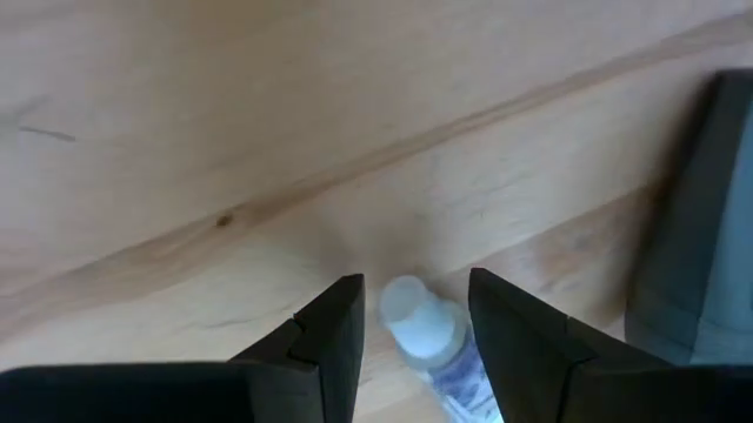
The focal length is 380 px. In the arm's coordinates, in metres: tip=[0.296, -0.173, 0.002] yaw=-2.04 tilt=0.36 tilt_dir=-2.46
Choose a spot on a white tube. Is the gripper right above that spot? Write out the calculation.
White tube: pixel (425, 335)
Where the gripper would land: (402, 262)
Offset right in the image ~ 0.001 m
Offset up in the image ~ -0.016 m
Image right, in the arm's axes = (cos(yaw), sin(yaw)) = (cos(-2.04), sin(-2.04)) = (-0.452, -0.892)
Image up, in the arm's axes = (-sin(yaw), cos(yaw)) = (0.892, -0.452)
Move = offset right * image right + offset up * image up = 0.001 * (-0.452, -0.892) + (-0.016) * (0.892, -0.452) = (-0.015, 0.006) m
New position = tip + move = (0.296, -0.173) + (-0.015, 0.006) = (0.281, -0.167) m
Distance to move = sqrt((-0.015)**2 + 0.006**2) = 0.016 m
Lined up (within 0.02 m)? 0.016 < 0.02, so yes
